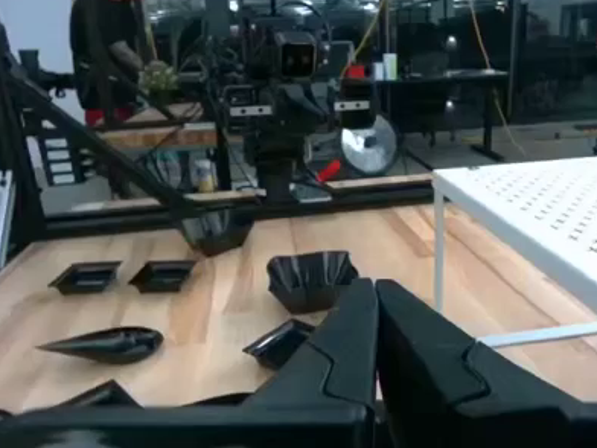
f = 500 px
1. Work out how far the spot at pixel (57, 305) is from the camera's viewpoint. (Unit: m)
0.549
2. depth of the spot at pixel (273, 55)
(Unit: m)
0.595
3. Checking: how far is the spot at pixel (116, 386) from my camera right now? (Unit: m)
0.379
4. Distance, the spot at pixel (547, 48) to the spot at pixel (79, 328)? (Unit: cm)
506.0
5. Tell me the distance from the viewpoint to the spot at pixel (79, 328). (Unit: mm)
498
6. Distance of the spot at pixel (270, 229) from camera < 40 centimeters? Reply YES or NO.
NO
